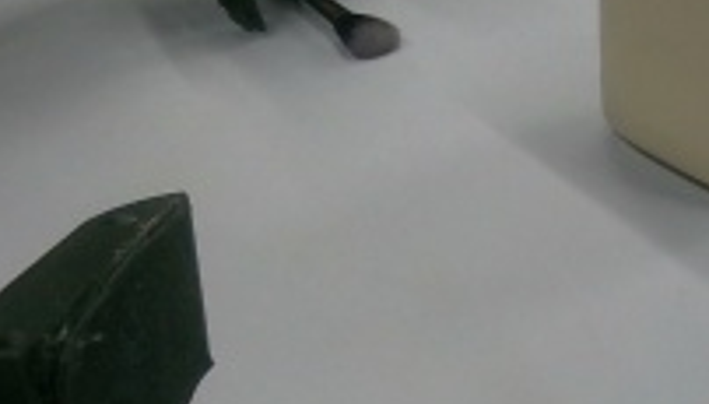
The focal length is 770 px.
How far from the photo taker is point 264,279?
0.902 feet

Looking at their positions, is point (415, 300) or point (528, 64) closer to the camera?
point (415, 300)

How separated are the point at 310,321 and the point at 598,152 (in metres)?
0.130

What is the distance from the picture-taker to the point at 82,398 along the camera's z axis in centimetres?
7.1

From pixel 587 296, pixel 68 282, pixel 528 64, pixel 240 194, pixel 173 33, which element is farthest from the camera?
pixel 173 33

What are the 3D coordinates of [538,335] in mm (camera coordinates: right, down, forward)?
(57, 41, 227)

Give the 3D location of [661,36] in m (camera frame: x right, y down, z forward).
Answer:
(0.100, -0.054, 0.242)

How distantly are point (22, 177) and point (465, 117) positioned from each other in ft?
0.657

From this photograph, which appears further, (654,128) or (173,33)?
(173,33)

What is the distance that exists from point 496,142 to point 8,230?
0.670 feet

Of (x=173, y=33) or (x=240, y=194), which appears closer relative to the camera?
(x=240, y=194)

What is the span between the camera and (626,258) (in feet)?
0.802

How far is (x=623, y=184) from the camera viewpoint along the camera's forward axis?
273 millimetres

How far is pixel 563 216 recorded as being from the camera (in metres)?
0.266

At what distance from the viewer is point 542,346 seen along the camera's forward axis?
0.223m

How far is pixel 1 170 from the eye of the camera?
374mm

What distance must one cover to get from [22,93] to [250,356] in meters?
0.256

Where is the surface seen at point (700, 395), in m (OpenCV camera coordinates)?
(0.095, 0.053, 0.197)

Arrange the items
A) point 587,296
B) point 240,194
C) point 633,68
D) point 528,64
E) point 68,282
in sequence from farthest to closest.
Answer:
point 528,64 > point 240,194 > point 633,68 > point 587,296 > point 68,282

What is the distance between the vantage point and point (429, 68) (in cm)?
36.7

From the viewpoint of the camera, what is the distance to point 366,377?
0.229m

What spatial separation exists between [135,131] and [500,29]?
7.23 inches
